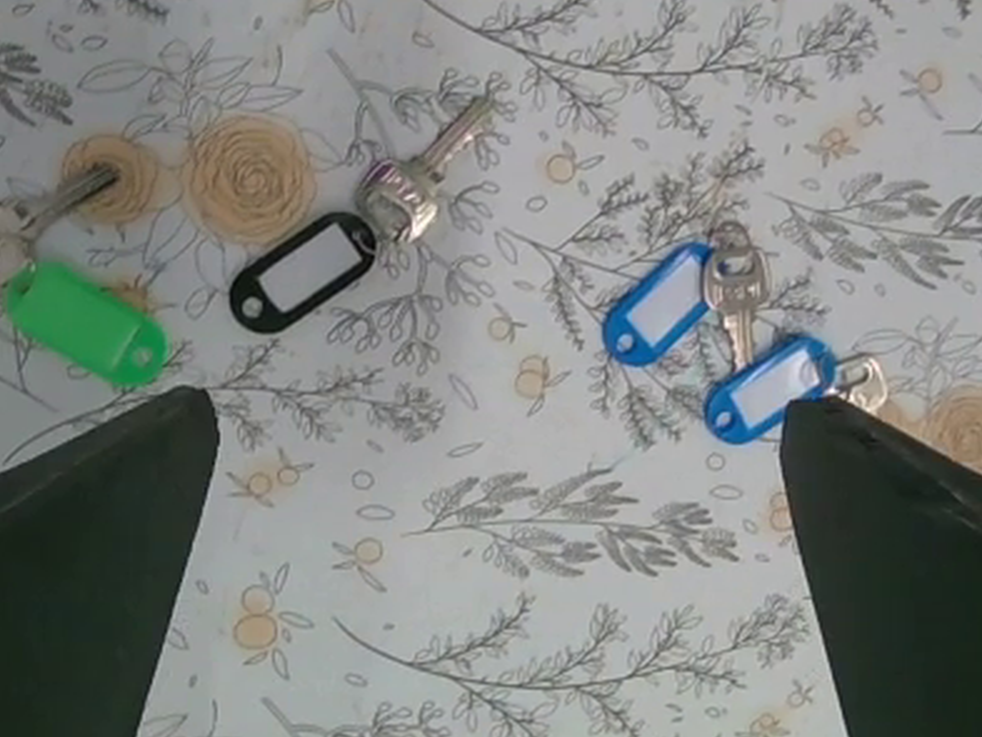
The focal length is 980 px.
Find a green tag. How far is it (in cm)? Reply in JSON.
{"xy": [58, 308], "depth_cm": 28.1}
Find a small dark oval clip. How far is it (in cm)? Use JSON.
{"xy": [308, 268], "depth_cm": 29.6}
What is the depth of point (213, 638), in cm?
29.8
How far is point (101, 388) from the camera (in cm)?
28.8
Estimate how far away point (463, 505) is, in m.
0.310
